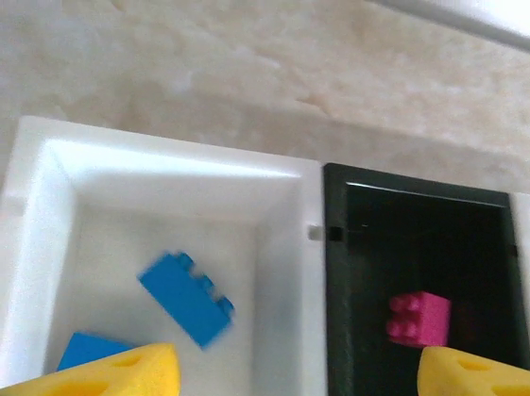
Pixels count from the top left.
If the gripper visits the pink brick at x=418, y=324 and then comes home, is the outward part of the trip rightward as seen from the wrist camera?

yes

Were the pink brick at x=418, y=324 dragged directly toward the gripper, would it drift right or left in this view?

left

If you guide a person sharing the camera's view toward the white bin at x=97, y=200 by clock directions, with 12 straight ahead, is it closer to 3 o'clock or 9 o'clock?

9 o'clock

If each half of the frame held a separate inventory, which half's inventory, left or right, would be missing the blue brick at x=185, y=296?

right

